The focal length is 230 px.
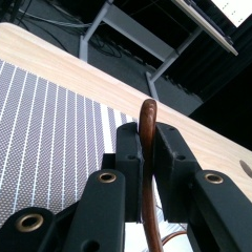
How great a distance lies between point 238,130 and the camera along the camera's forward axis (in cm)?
174.6

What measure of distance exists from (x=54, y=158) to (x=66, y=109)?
0.236ft

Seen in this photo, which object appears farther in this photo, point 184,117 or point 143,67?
point 143,67

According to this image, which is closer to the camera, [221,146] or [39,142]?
[39,142]

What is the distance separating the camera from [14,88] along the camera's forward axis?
240mm

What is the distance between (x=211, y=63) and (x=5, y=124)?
2657 millimetres

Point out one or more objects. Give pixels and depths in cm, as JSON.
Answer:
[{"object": "handle", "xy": [147, 136], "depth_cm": 9.7}]

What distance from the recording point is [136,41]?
6.474 feet

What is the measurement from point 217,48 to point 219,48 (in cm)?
2.2

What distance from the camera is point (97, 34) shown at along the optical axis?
2198 millimetres

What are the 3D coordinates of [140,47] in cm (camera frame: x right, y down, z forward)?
(14.7, -81.4, 237.1)

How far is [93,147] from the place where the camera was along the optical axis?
10.25 inches

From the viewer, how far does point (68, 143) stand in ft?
0.788

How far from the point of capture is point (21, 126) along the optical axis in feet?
0.711

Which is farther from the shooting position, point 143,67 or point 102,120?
point 143,67

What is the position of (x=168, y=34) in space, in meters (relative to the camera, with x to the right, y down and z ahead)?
(0.394, -0.852, 2.110)

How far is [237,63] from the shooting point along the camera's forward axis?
8.188 ft

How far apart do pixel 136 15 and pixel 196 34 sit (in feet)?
1.791
